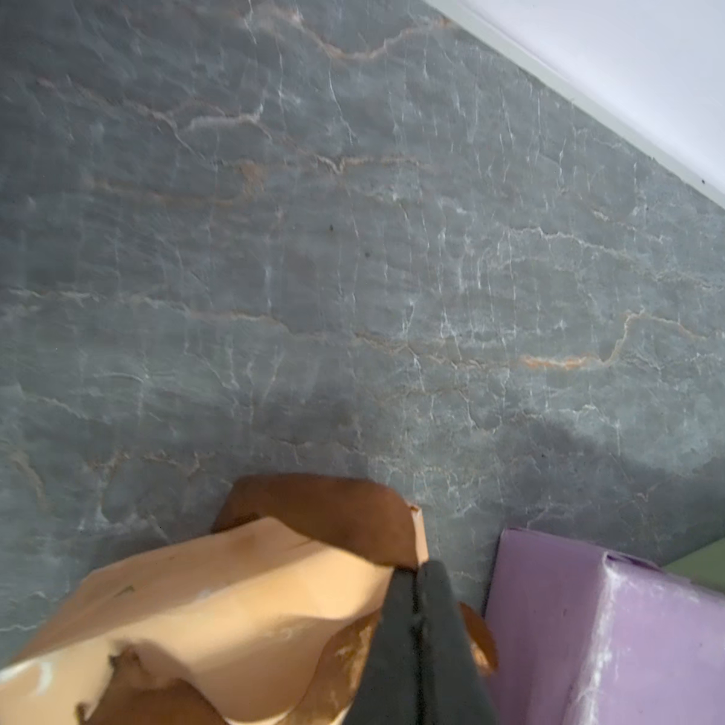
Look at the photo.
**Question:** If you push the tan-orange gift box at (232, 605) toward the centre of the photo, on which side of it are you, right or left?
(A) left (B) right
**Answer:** A

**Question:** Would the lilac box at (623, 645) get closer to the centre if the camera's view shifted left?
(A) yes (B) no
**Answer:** B

